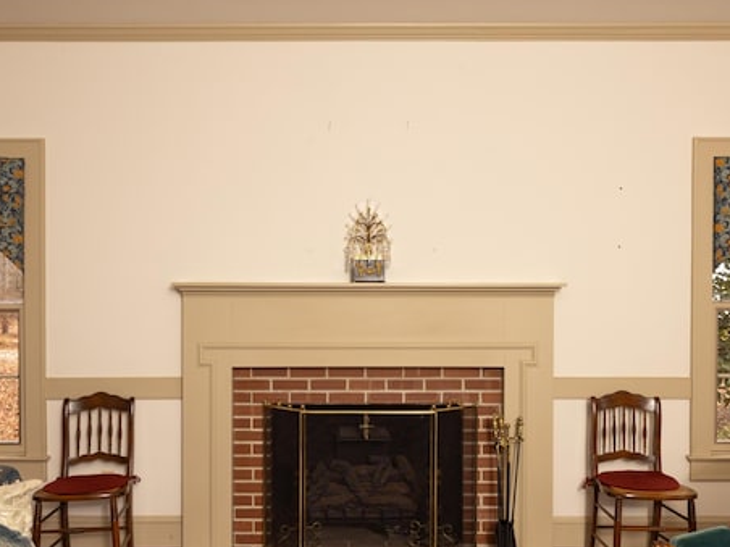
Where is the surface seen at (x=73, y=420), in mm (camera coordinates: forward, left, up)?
(3948, 1593, -805)

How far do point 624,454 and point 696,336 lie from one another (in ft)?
2.51

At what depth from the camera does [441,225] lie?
13.0 ft

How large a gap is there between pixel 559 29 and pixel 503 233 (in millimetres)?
1135

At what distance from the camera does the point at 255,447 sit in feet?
12.9

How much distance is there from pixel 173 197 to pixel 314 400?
1355 mm

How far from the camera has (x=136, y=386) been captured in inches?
156

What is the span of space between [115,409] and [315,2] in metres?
2.39

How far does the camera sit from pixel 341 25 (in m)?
3.93

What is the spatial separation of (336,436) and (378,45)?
213 cm

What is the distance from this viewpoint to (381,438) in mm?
3786

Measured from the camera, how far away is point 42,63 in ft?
13.1

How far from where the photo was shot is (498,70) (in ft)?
13.0

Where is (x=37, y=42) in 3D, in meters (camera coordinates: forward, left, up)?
(4.00, 1.77, 1.25)

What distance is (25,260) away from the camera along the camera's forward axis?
397 centimetres

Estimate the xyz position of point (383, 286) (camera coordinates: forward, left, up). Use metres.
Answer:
(3.86, -0.10, -0.07)

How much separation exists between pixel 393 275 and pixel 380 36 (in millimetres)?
1304

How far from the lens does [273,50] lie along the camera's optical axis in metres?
3.99
